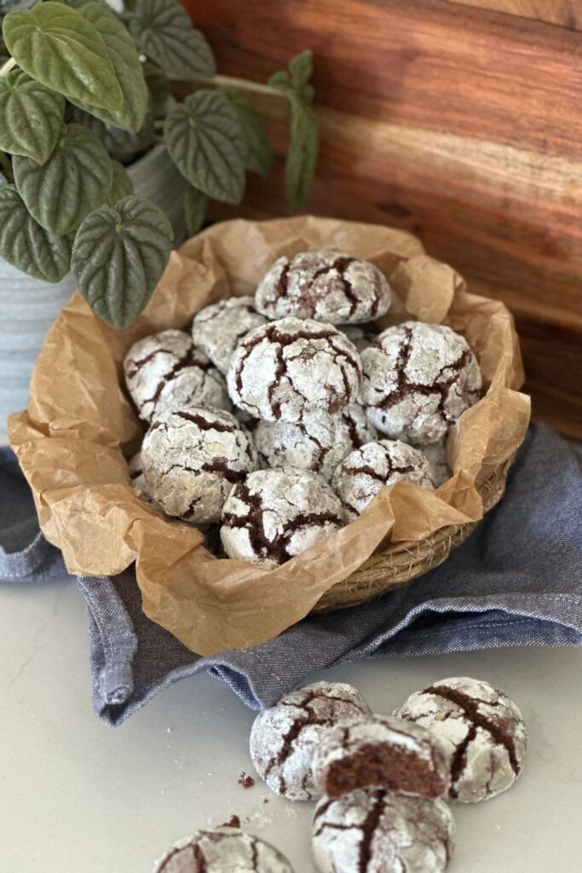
The breadth of the basket of cookies located at (275, 426) is about twenty centimetres.
The estimated width of the brown parchment paper is twenty centimetres.
The green leaf located at (121, 258) has a width of four centimetres.
Measured along its longest side, the chocolate crinkle cookie located at (381, 759) is about four centimetres.
